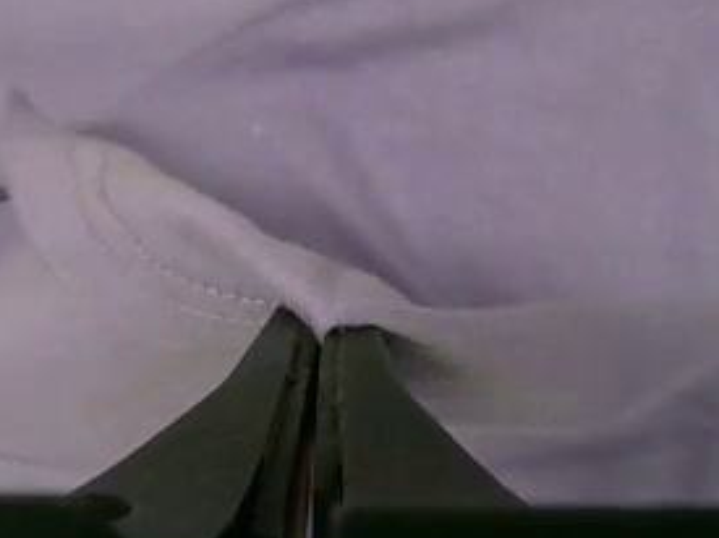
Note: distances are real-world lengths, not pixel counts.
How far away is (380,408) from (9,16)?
0.816ft

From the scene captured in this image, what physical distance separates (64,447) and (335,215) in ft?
0.335

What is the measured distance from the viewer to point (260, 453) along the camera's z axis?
0.090 metres

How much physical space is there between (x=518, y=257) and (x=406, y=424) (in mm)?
187

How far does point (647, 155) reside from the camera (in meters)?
0.270

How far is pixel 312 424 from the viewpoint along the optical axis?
0.336 feet

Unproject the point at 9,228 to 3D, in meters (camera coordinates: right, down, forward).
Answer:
(-0.106, -0.012, 0.309)

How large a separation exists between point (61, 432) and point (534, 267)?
0.141 m

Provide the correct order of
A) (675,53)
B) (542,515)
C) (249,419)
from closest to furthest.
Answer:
(542,515) → (249,419) → (675,53)

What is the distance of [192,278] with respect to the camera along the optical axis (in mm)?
225

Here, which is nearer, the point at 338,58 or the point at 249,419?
the point at 249,419

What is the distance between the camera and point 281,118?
290 mm

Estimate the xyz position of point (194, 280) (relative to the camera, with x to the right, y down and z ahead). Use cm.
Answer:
(-3.6, 0.2, 22.6)

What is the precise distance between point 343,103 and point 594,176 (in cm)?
7.2

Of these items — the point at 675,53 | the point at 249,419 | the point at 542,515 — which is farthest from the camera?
the point at 675,53

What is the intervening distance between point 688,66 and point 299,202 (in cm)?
11.2

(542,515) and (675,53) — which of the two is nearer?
(542,515)

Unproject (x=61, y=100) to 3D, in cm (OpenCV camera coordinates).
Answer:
(-8.9, -5.0, 30.4)

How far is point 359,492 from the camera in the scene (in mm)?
80

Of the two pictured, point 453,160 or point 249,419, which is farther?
point 453,160

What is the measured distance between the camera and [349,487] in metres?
0.081

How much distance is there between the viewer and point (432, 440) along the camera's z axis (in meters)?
0.093

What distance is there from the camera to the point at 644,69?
269mm
